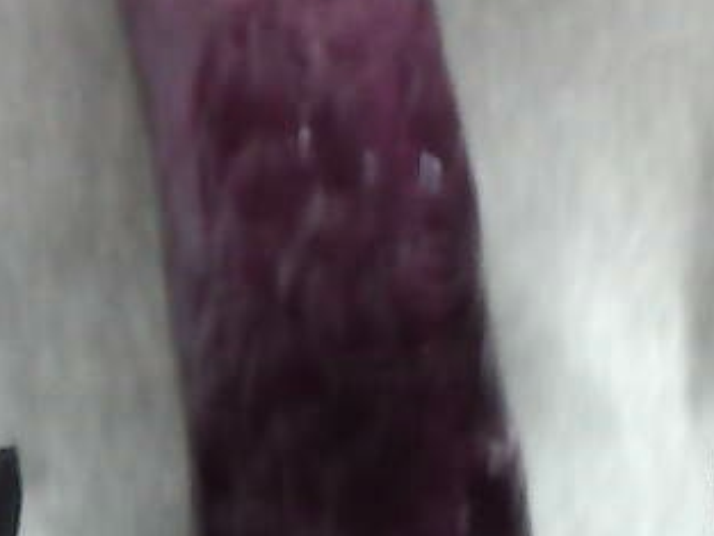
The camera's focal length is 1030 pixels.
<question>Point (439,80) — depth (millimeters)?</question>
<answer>121</answer>
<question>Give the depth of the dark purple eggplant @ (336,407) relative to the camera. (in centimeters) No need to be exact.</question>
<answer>11</answer>
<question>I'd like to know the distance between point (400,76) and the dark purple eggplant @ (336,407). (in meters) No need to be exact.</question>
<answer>0.04</answer>
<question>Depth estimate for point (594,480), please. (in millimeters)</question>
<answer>152</answer>
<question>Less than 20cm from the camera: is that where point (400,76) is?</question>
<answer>Yes</answer>
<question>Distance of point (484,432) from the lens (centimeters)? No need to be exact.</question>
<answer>12</answer>
